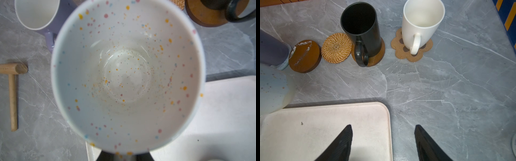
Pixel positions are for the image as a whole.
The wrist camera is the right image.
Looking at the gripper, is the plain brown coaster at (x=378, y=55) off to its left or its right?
left
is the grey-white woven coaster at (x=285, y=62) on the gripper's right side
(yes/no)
no
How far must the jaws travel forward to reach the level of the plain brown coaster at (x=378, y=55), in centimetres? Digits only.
21.5
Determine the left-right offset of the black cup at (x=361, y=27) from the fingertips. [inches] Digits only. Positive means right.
-2.7
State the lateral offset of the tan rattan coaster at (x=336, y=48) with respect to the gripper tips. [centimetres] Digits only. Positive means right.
-16.8
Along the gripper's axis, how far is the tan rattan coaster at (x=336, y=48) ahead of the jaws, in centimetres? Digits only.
24.9
